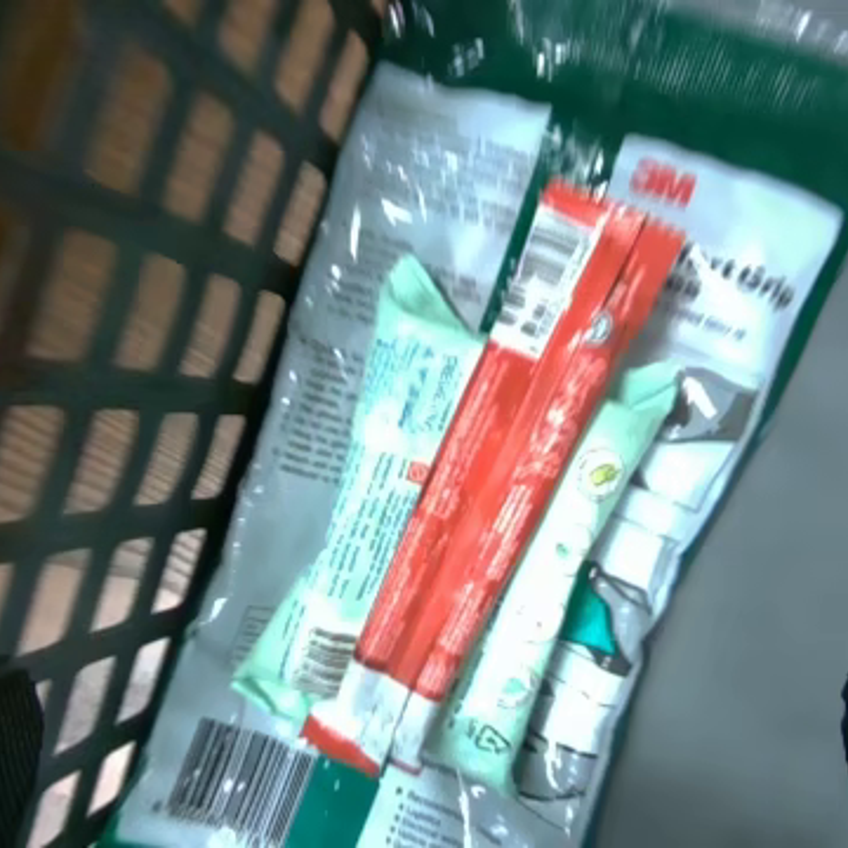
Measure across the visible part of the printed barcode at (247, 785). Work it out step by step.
Actual size ≈ 3.8 cm
Edge pixels: (184, 761), (298, 805)
Apparent size = √((298 − 184)² + (805 − 761)²) = 122 px
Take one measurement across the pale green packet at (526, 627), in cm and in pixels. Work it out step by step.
Actual size ≈ 11.5 cm
Edge pixels: (466, 773), (633, 371)
Apparent size = √((633 − 466)² + (773 − 371)²) = 435 px
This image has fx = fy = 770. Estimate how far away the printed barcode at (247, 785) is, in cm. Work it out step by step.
Depth = focal length × actual size ÷ apparent size = 770 × 3.8 ÷ 122 = 24.0 cm
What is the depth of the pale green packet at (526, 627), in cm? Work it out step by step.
Depth = focal length × actual size ÷ apparent size = 770 × 11.5 ÷ 435 = 20.4 cm
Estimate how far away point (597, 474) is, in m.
0.190
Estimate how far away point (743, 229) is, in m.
0.204
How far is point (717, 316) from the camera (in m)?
0.204
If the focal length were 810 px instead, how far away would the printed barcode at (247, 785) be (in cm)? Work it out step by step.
Depth = focal length × actual size ÷ apparent size = 810 × 3.8 ÷ 122 = 25.2 cm
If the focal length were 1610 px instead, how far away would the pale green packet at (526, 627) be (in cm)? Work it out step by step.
Depth = focal length × actual size ÷ apparent size = 1610 × 11.5 ÷ 435 = 42.6 cm
